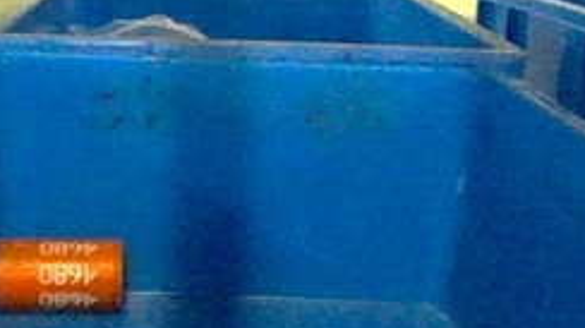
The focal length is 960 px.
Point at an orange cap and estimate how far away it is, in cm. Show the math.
Pixel: (37, 274)
Endpoints: (57, 240), (57, 310)
Span in the image = 310 − 240 = 70 px
Actual span ≈ 4.3 cm
Distance = focal length × actual span ÷ span in the image = 960 × 4.3 ÷ 70 = 59.0 cm
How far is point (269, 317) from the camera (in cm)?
60.1
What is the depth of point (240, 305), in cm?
61.6
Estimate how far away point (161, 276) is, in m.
0.622
